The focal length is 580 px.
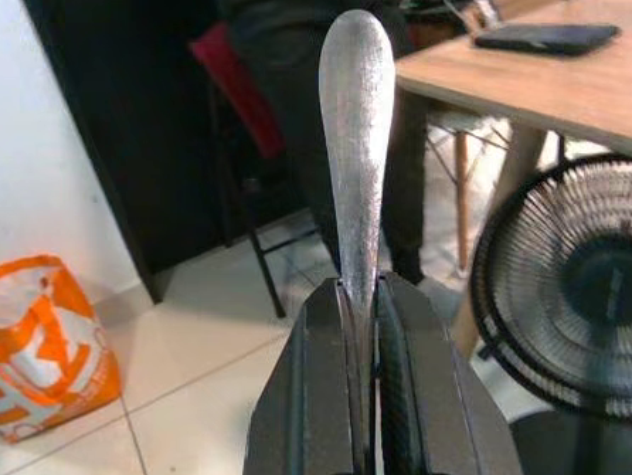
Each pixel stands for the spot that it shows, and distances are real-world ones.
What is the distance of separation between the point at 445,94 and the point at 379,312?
59.7cm

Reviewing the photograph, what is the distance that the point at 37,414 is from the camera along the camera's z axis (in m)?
1.203

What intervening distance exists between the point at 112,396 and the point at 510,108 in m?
1.080

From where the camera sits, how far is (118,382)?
4.313 ft

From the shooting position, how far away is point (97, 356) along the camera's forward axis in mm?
1258

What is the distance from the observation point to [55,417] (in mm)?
1231

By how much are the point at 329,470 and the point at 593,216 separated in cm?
66.4

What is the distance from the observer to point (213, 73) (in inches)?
44.14

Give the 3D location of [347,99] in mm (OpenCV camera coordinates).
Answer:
(6, -26, 109)

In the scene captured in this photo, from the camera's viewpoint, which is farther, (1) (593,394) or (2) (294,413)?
(1) (593,394)

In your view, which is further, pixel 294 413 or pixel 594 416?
pixel 594 416

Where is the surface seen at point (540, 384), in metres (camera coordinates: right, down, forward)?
(0.255, 0.167, 0.667)

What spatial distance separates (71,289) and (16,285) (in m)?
0.139

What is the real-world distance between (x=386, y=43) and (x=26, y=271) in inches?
55.48

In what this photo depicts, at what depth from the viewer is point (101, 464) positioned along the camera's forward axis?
1.143 metres

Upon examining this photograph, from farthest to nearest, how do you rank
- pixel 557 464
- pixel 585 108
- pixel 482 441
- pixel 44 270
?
pixel 44 270 → pixel 557 464 → pixel 585 108 → pixel 482 441

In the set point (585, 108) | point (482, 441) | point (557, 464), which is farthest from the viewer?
point (557, 464)

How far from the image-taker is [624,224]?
2.096 feet

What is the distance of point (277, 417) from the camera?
75mm

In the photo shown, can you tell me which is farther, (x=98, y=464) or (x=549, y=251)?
(x=98, y=464)

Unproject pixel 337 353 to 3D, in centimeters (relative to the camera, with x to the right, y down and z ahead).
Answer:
(0.3, 1.7, 8.3)

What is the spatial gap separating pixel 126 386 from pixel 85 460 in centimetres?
20.0

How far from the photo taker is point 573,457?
0.919 m
